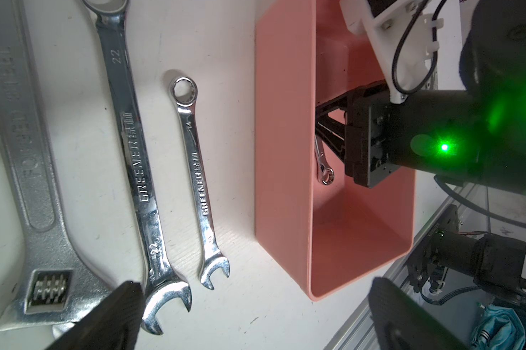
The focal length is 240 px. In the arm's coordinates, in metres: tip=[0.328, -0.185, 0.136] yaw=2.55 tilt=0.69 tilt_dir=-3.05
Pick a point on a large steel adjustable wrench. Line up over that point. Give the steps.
Large steel adjustable wrench: pixel (12, 128)
Where the gripper would land: (178, 212)
Gap right in the picture ~ -0.096 m
Gap up in the picture ~ 0.063 m
Picture right, in the arm's axes = (cos(yaw), sin(yaw)) = (cos(2.55), sin(2.55)) = (-0.830, 0.558)
Picture up, in the arm's axes = (-sin(yaw), cos(yaw)) = (-0.558, -0.830)
Move = gap right * picture right + gap up * picture up = -0.096 * (-0.830, 0.558) + 0.063 * (-0.558, -0.830) = (0.045, -0.106) m
Target = tip + move = (0.328, -0.185) + (0.045, -0.106) = (0.373, -0.291) m
Distance to move = sqrt(0.045**2 + (-0.106)**2) = 0.115 m
Lined up to begin with (within 0.02 m)? 0.115 >= 0.02, so no
